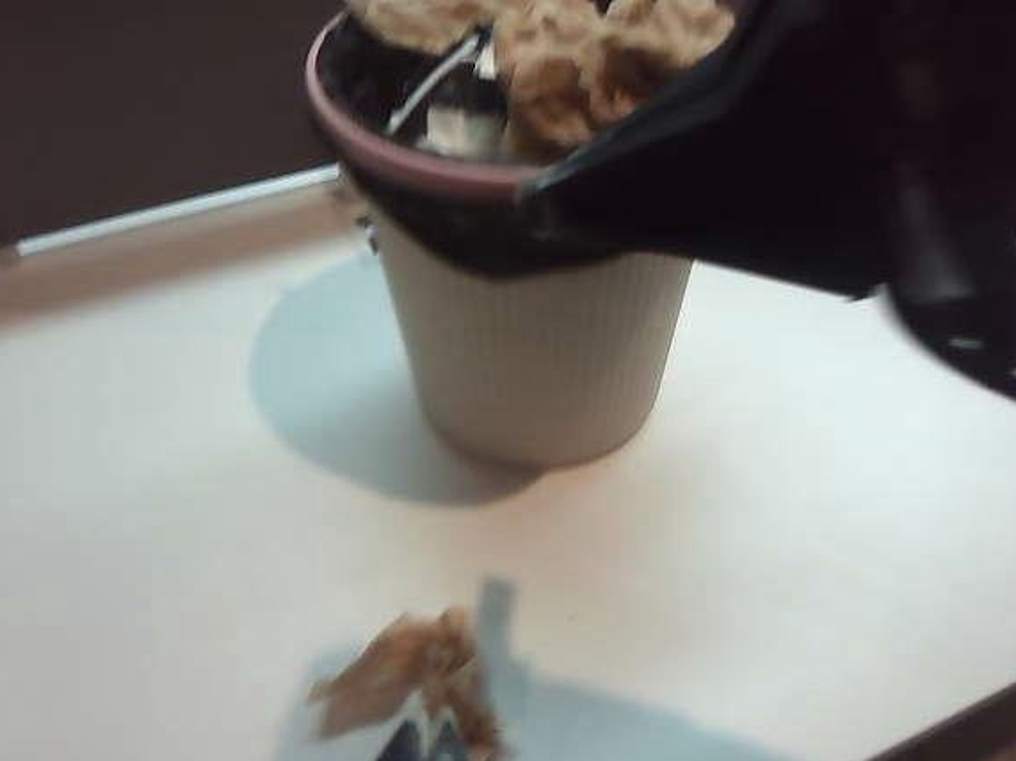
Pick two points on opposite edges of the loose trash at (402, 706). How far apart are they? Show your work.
Physical size: about 10.0 cm
Edge pixels: (317, 728), (486, 686)
Size in the image = sqrt((486 - 317)^2 + (728 - 686)^2) = 174 px
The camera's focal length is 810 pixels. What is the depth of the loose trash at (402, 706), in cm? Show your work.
Depth = focal length * physical size / size in the image = 810 * 10.0 / 174 = 46.6 cm
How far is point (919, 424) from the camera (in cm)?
60.0
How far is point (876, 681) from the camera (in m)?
0.47
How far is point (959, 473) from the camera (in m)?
0.57
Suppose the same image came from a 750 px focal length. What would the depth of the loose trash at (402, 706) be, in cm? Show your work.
Depth = focal length * physical size / size in the image = 750 * 10.0 / 174 = 43.1 cm
